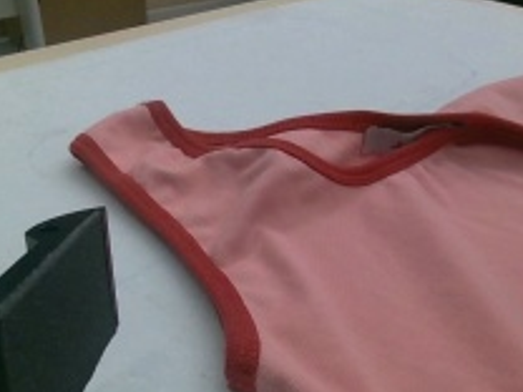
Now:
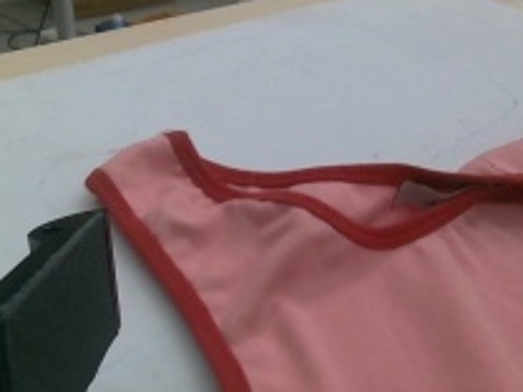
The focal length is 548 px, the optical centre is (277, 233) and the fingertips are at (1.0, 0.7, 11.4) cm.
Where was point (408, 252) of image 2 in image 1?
[380, 187]
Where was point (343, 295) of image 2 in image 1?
[321, 223]
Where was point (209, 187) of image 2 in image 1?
[188, 146]
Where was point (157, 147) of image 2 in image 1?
[136, 115]
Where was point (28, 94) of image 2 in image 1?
[12, 85]
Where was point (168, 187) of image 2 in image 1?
[149, 148]
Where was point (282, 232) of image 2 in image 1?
[260, 171]
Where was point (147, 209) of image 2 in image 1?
[130, 165]
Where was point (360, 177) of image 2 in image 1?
[329, 124]
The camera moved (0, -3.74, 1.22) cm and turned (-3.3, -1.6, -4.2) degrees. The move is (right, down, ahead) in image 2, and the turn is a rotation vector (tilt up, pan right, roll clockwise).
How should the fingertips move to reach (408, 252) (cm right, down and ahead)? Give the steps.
In image 1: (380, 187)
Lens distortion: small
Without the rotation = (380, 187) rotated by (3.3, 1.6, 4.2) degrees = (401, 163)
Disparity in y = 163 - 252 = -89 px
Pixels from centre = 163 - 233 = -70 px
Depth = (focal length * move down - pixels from centre * move ahead) / disparity = (548 * (-3.74) - (-70) * 1.22) / (-89) = (-2049.52 - (-85.4)) / (-89) = -1964.12 / (-89) = 22.1 cm
Right of the camera = (x - centre x) * depth / focal length = (408 - 277) * 22.1 / 548 = 5.3 cm
Down from the camera = (y - centre y) * depth / focal length = (252 - 233) * 22.1 / 548 = 0.8 cm
From the fingertips = (right, down, depth) - fingertips = (5.3, 0.8, 22.1) - (1.0, 0.7, 11.4) = (4.3, 0.1, 10.7) cm
Is that point where the fingertips would close? no
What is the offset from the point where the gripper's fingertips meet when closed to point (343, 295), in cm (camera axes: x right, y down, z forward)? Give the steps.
In image 1: (321, 223)
Lens distortion: small
Without the rotation = (321, 223) rotated by (3.3, 1.6, 4.2) degrees = (338, 195)
Disparity in y = 195 - 295 = -100 px
Pixels from centre = 195 - 233 = -38 px
Depth = (focal length * move down - pixels from centre * move ahead) / disparity = (548 * (-3.74) - (-38) * 1.22) / (-100) = (-2049.52 - (-46.36)) / (-100) = -2003.16 / (-100) = 20.0 cm
Right of the camera = (x - centre x) * depth / focal length = (343 - 277) * 20.0 / 548 = 2.4 cm
Down from the camera = (y - centre y) * depth / focal length = (295 - 233) * 20.0 / 548 = 2.3 cm
From the fingertips = (right, down, depth) - fingertips = (2.4, 2.3, 20.0) - (1.0, 0.7, 11.4) = (1.4, 1.6, 8.6) cm
Is that point where the fingertips would close? no
